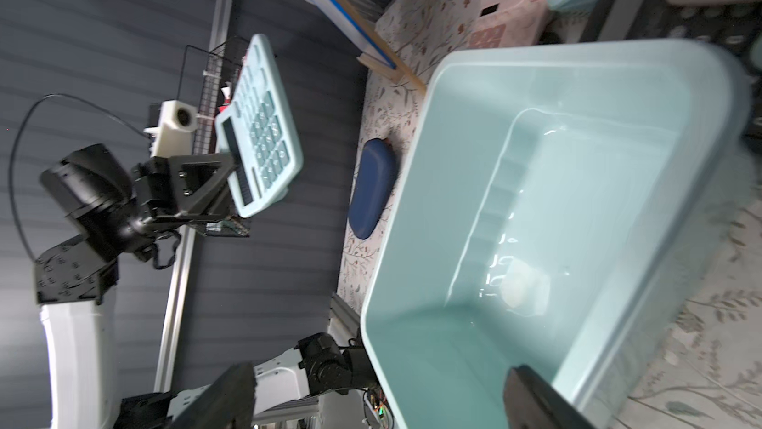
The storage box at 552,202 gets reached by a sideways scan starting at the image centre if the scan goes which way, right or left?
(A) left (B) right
B
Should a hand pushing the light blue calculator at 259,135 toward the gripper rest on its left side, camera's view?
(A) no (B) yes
B
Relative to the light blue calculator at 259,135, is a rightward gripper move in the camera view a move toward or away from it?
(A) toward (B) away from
B
